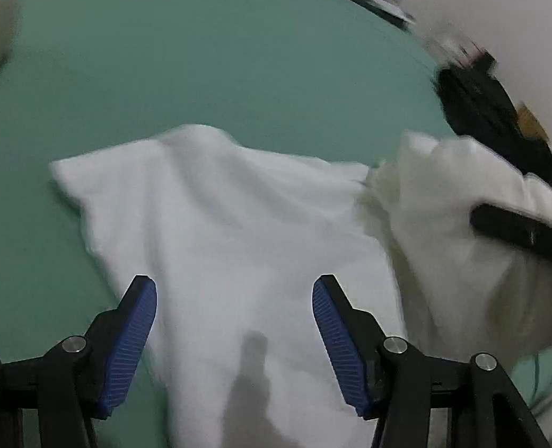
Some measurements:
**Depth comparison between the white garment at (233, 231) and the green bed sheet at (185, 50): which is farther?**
green bed sheet

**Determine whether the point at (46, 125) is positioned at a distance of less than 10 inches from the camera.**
yep

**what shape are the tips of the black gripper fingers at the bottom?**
they're narrow with rounded ends.

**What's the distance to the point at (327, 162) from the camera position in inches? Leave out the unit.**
10.8

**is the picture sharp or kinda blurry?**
a bit blurry

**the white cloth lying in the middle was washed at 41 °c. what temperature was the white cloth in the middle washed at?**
41 °c

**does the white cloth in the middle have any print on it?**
no, it looks plain white with just some soft folds.

